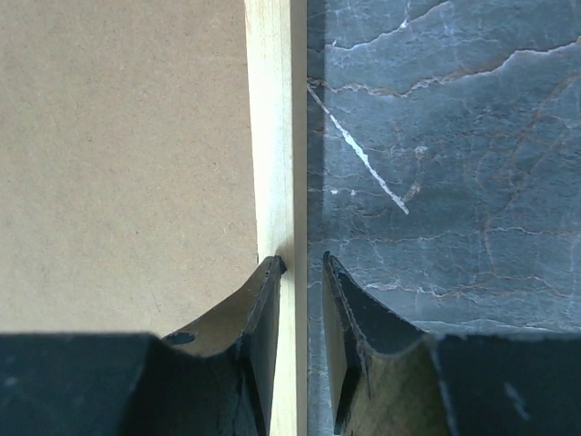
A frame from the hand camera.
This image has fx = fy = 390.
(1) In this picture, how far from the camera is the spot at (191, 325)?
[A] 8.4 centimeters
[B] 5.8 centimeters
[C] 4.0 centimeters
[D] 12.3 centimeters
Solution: [A] 8.4 centimeters
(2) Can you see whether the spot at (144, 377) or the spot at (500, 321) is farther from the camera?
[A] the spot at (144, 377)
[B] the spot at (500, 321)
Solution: [B] the spot at (500, 321)
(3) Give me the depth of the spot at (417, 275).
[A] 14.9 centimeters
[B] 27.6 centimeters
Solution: [A] 14.9 centimeters
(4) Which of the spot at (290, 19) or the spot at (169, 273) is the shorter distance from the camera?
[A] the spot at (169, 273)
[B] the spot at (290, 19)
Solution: [B] the spot at (290, 19)
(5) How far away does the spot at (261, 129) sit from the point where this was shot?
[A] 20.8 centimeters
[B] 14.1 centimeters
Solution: [B] 14.1 centimeters
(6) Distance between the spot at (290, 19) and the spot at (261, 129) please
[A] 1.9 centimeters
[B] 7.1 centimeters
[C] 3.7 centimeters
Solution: [C] 3.7 centimeters
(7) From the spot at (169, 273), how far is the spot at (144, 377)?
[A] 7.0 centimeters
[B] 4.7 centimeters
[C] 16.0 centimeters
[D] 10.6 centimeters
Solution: [C] 16.0 centimeters
